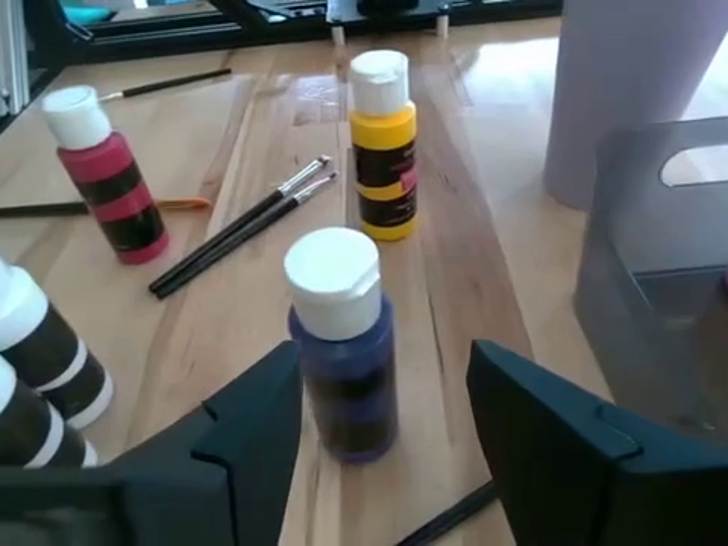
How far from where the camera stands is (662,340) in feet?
0.54

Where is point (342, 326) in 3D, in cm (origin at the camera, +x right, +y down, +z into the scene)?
(-0.6, 1.5, 13.7)

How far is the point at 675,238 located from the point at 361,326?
0.586 feet

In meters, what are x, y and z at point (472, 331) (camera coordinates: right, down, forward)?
(0.051, 0.028, 0.236)

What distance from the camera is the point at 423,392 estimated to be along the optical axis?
0.21 m

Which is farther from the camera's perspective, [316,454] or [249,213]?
[249,213]

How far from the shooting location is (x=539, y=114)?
370 mm

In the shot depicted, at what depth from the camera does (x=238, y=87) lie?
445 millimetres

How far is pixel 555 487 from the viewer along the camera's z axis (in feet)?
0.23

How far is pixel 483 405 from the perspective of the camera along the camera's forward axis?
9.5 cm

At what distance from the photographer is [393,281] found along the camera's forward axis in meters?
0.26

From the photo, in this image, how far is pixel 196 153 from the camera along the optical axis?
368 mm

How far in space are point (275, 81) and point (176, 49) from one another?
148mm

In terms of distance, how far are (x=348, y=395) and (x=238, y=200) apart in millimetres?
201

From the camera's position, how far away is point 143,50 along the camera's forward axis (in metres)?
0.51

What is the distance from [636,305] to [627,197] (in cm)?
6.3

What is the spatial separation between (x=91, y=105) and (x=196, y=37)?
1.074 ft

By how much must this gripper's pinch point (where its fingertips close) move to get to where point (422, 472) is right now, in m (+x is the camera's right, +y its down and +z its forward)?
(0.016, 0.059, 0.081)

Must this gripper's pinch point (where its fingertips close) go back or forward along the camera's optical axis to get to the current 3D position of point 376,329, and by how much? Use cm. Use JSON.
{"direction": "forward", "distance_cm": 3.7}

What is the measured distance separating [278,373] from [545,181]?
0.27 metres

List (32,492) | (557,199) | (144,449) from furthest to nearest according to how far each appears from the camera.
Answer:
(557,199) → (144,449) → (32,492)

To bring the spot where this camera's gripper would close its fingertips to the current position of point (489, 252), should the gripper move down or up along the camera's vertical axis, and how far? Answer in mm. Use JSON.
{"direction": "up", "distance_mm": 30}

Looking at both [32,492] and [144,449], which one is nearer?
[32,492]

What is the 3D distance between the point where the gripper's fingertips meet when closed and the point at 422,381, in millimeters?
115

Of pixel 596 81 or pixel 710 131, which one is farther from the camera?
pixel 596 81

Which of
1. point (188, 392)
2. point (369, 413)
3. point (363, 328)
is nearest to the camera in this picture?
point (363, 328)

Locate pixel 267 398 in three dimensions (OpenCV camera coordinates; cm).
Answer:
(-1.5, 1.9, 7.4)
